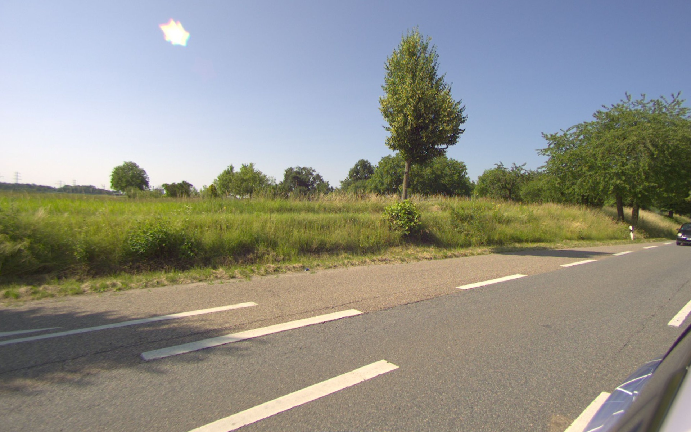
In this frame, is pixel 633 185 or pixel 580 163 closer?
pixel 633 185

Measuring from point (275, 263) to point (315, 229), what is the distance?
2.76m

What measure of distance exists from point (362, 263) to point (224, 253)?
4113 millimetres

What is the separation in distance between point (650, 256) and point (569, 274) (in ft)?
26.1

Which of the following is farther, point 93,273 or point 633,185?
point 633,185

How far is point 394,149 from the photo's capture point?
1472cm

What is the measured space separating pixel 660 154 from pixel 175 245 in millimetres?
33554

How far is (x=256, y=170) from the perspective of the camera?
4981cm

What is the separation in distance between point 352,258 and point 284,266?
2823 millimetres

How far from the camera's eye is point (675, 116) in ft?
97.3

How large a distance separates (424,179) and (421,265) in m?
58.4

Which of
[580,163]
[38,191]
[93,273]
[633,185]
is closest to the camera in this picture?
[93,273]

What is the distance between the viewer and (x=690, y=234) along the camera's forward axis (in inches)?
857

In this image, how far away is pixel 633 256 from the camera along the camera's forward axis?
14.3m

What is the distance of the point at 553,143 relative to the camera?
34.9 m

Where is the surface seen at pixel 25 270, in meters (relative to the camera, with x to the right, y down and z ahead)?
(-6.64, 1.19, 7.52)

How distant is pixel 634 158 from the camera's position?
92.1ft

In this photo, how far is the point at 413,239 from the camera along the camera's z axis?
1514 centimetres

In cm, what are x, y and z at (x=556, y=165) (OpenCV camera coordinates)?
(2014, -420, 3335)

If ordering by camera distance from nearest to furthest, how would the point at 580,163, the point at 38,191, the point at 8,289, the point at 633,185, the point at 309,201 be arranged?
1. the point at 8,289
2. the point at 38,191
3. the point at 309,201
4. the point at 633,185
5. the point at 580,163

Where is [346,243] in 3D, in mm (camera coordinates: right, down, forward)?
(197, 1075, 12771)

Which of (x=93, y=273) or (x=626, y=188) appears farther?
(x=626, y=188)

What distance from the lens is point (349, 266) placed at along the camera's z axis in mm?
10014
